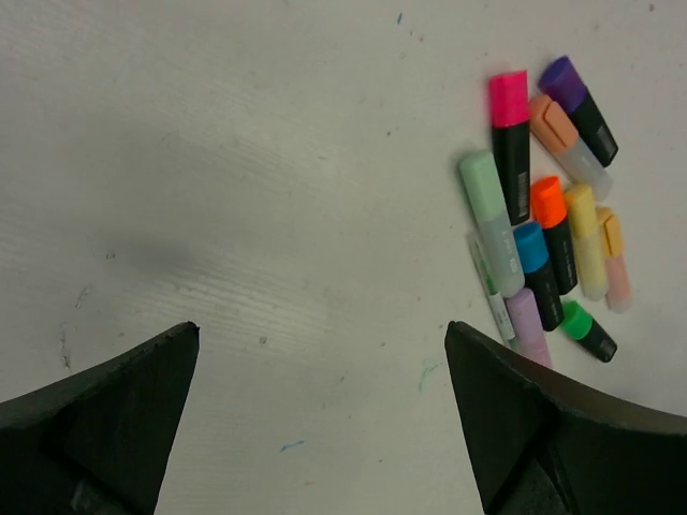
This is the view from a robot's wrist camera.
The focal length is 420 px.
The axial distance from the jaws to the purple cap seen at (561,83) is 20.2cm.
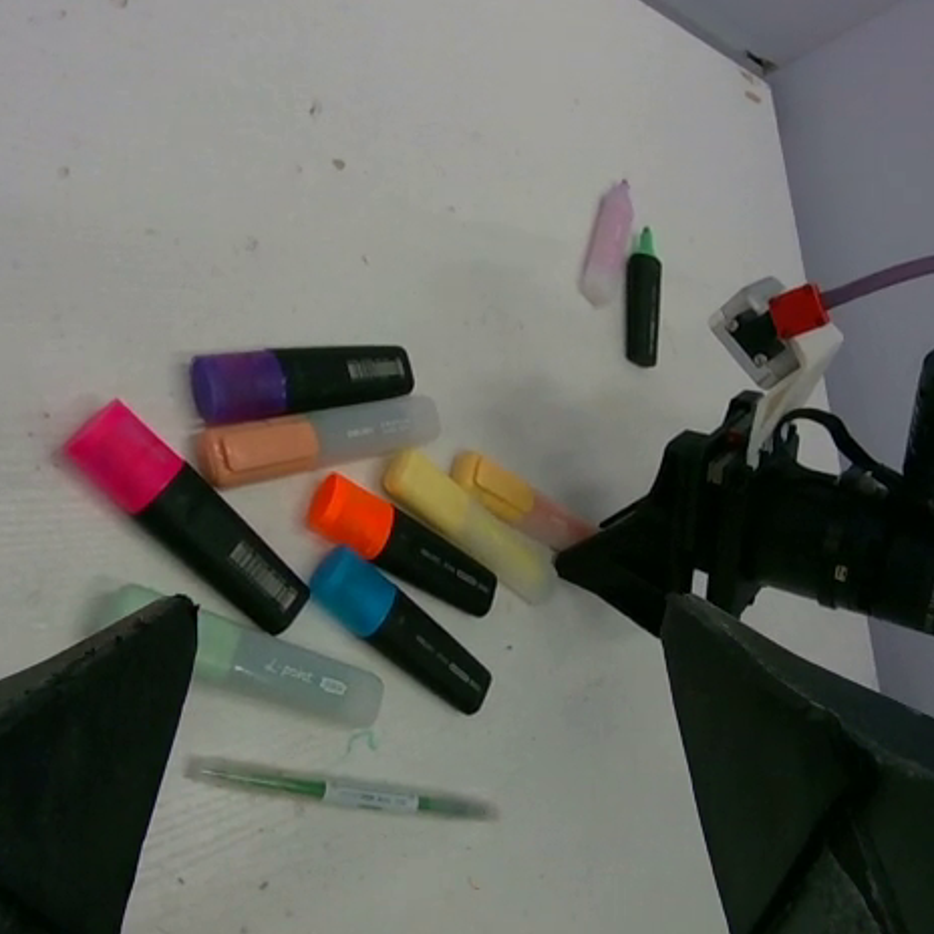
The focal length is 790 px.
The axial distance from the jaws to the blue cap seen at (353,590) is 9.9cm.
